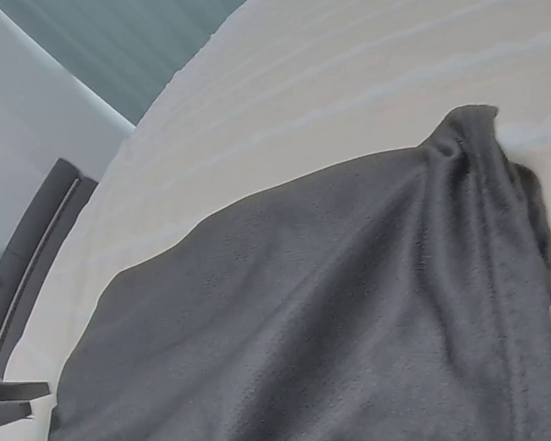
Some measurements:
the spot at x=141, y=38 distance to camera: 1.892 m
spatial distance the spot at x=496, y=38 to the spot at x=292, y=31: 0.355 m
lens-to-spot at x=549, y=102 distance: 0.121 m
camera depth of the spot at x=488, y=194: 0.101 m
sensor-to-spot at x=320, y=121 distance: 0.247 m
